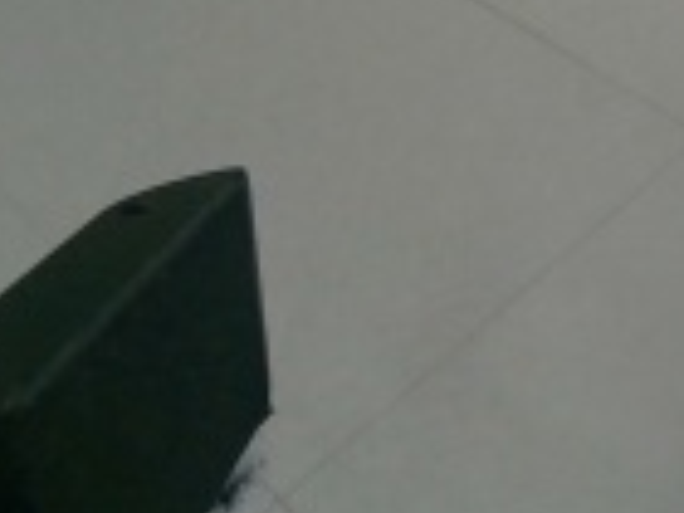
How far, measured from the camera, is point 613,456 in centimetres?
15.3

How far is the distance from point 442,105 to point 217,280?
121 millimetres

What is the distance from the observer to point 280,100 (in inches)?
8.52

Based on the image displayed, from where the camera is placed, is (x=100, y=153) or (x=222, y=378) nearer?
(x=222, y=378)

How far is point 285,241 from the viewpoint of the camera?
194 mm

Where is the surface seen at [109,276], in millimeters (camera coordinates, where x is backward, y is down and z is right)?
(-82, 1, -16)

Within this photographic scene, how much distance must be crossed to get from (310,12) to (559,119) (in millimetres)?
65

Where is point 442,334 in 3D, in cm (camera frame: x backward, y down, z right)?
(-17.3, 1.2, 1.6)

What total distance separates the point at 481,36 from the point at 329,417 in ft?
0.286

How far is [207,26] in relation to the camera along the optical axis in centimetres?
23.6

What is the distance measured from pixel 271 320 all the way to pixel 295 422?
0.063ft

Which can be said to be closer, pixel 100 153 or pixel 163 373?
pixel 163 373

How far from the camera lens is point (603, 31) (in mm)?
207

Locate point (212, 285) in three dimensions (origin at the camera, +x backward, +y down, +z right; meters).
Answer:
(-0.091, 0.002, -0.010)

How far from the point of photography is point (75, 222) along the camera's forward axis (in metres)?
0.207

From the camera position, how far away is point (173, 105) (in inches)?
8.77

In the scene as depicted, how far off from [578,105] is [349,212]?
1.86 inches

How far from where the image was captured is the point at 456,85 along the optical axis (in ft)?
0.680

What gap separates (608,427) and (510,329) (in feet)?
0.077

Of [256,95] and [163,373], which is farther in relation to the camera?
[256,95]

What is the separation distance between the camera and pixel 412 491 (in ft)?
0.521
